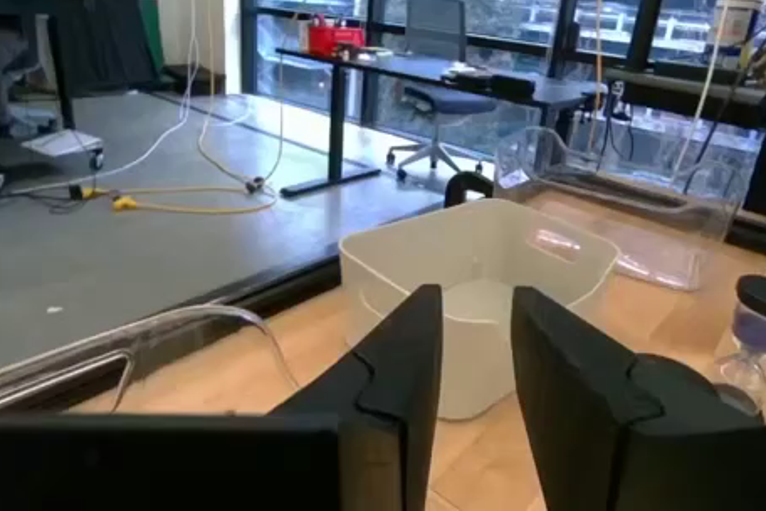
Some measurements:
I need to move sideways to line up with the white bin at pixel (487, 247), and the move is 5.0 cm to the right.
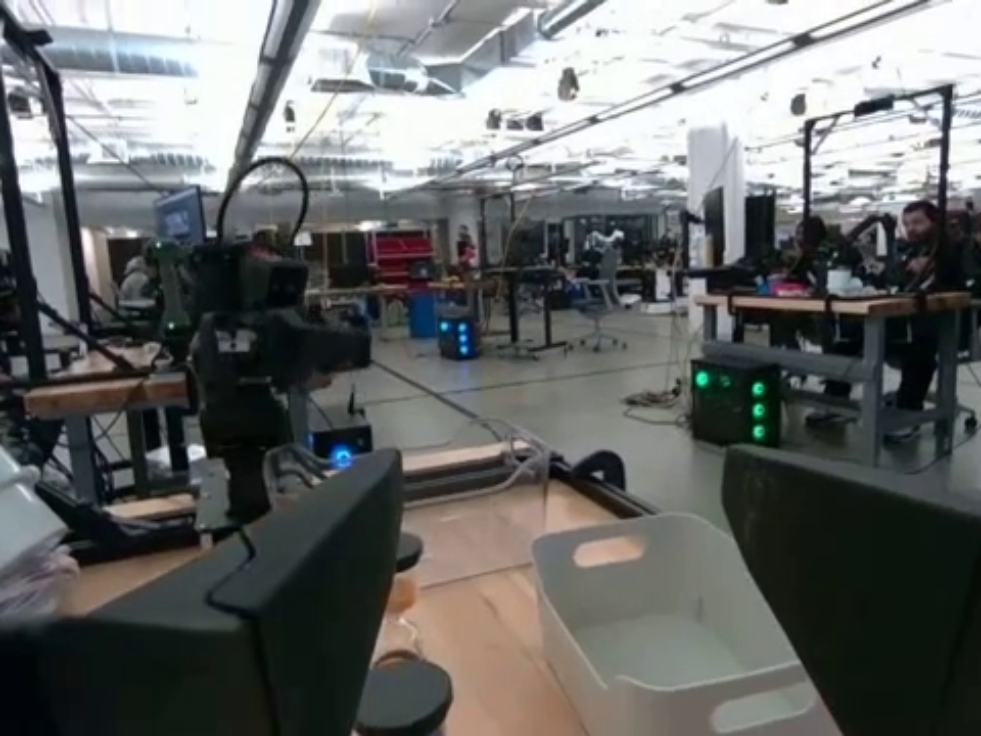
I need to move sideways to line up with the grey moulded bin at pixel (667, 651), and the move is 10.1 cm to the right.
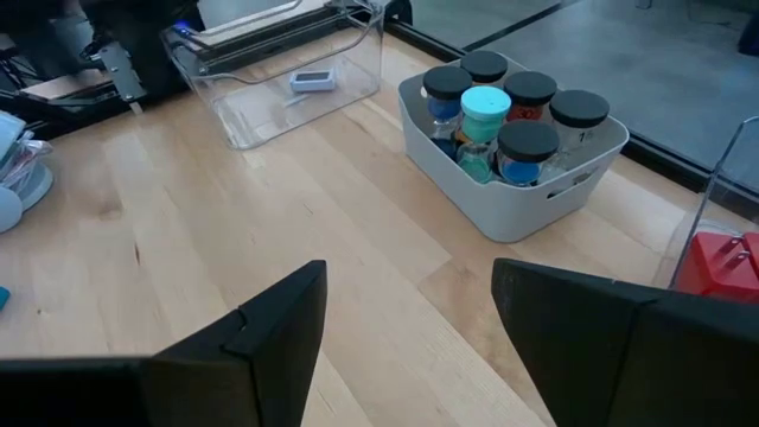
I need to move sideways to line up with the red charger block, and the move is 22.0 cm to the right.
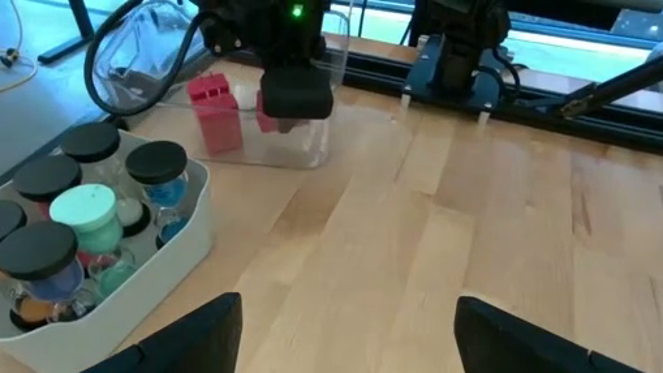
I need to move sideways to line up with the white tray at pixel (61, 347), and the move is 17.2 cm to the left.
